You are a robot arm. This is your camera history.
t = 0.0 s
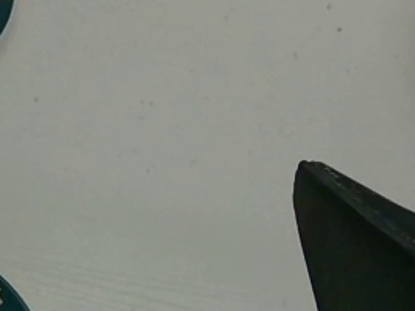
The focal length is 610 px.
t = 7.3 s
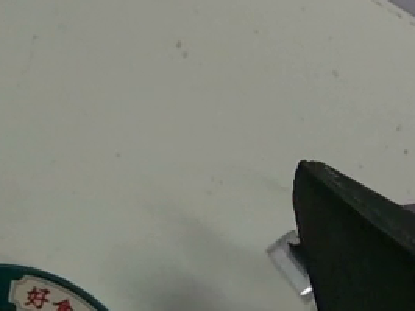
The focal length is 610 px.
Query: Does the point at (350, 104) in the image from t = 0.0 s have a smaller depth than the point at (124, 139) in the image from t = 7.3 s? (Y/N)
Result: N.
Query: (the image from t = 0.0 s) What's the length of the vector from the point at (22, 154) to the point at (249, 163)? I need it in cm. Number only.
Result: 18.6
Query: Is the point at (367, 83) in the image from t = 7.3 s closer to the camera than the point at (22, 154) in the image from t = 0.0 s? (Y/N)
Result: N.
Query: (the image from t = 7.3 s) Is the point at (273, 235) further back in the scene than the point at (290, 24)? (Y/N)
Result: N.
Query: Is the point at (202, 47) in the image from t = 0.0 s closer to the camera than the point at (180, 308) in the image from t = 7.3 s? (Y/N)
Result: N.
